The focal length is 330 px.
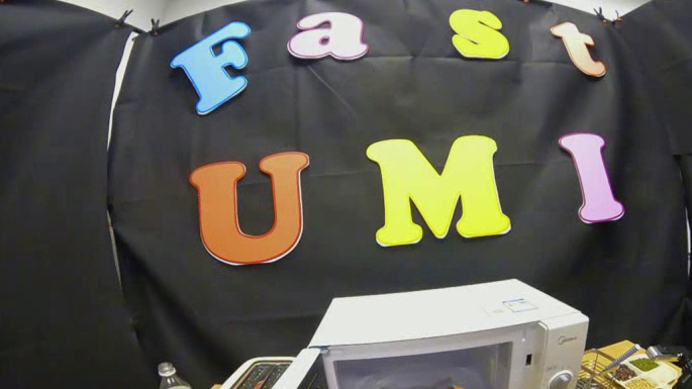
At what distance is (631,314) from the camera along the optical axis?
1.965ft

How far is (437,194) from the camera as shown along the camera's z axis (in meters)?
0.745

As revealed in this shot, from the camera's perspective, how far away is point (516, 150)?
2.472 feet

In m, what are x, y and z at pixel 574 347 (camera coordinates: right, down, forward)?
(0.304, 0.213, 0.302)

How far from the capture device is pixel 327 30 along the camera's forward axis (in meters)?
0.825

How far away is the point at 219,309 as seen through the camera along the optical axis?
683mm

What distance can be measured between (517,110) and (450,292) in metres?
0.599

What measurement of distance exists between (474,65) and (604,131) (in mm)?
435

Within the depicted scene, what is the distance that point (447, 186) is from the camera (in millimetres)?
748

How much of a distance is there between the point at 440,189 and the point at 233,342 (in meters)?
0.653

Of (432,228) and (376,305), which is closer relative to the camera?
(376,305)

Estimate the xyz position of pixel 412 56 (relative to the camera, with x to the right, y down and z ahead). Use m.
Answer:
(0.170, -0.442, 0.807)

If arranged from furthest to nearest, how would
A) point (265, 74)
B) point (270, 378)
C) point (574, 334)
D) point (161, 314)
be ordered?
point (265, 74), point (161, 314), point (270, 378), point (574, 334)

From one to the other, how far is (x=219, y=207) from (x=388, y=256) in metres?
0.420

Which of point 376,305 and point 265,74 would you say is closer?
point 376,305

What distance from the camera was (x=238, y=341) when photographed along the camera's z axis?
66.8 centimetres

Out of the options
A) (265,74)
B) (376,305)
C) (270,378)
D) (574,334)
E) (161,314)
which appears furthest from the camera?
(265,74)

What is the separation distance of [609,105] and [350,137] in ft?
2.613

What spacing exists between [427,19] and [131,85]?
0.879m

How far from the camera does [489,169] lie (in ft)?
2.458

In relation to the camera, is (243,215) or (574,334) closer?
(574,334)

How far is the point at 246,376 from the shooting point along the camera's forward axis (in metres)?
0.399

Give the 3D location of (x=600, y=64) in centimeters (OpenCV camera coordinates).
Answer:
(81.7, -56.7, 75.3)
